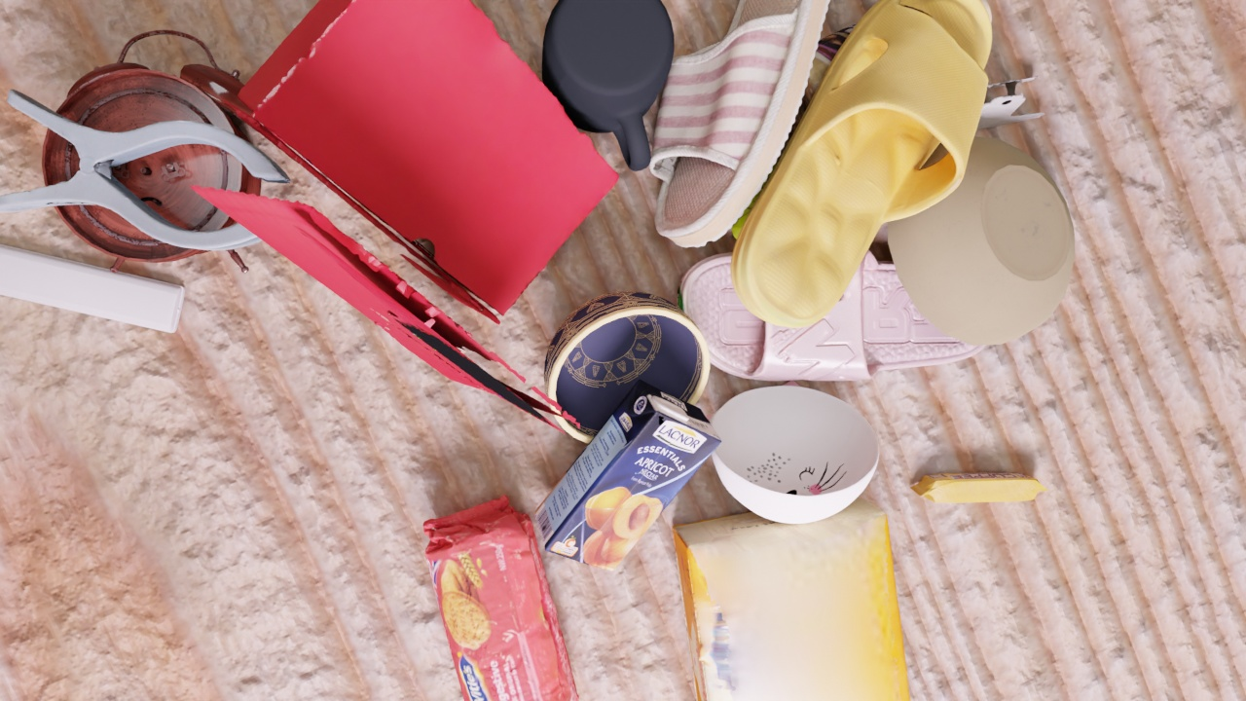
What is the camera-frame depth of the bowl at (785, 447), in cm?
62.4
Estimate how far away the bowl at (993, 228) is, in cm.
62.3
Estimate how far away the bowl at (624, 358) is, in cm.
61.7
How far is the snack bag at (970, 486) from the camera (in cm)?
67.2
